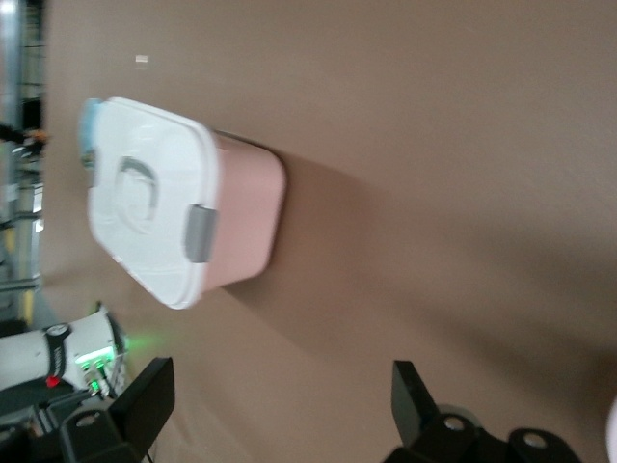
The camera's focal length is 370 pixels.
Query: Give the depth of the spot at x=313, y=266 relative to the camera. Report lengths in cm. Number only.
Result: 51.3
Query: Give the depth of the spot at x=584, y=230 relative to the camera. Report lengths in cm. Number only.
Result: 31.4
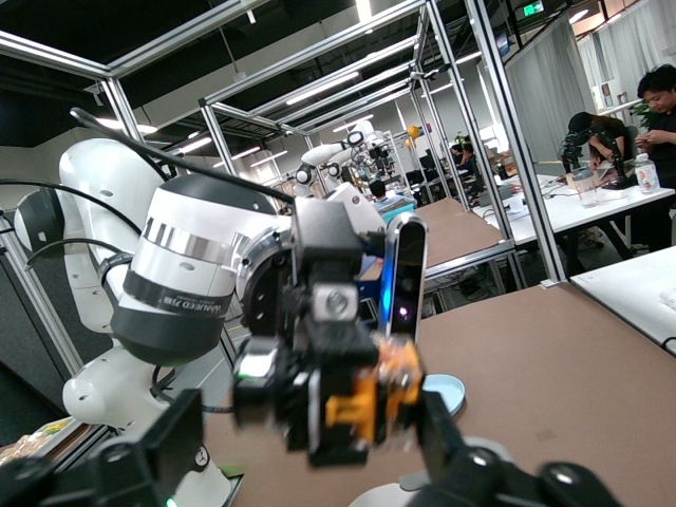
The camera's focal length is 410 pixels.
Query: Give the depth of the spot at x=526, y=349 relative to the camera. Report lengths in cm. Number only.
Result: 99.2
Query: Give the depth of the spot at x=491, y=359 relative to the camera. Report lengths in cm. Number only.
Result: 100.9
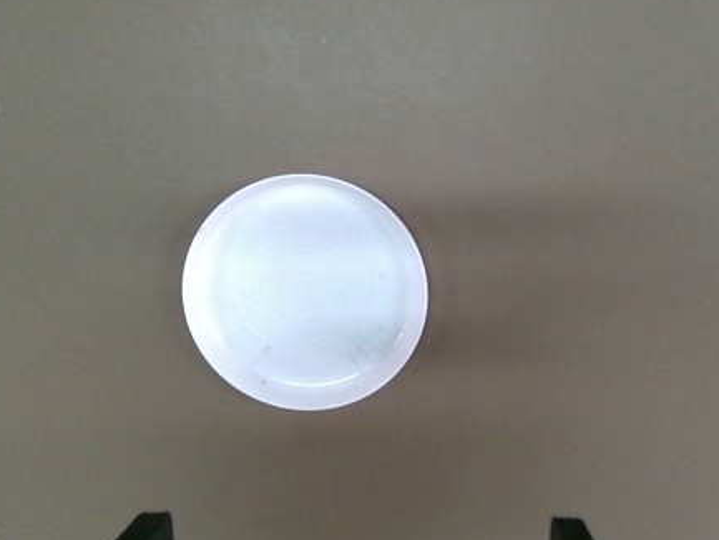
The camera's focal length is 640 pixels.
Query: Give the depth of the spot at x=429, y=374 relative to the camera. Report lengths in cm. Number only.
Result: 51.8
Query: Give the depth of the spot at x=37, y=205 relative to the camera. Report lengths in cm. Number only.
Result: 50.2
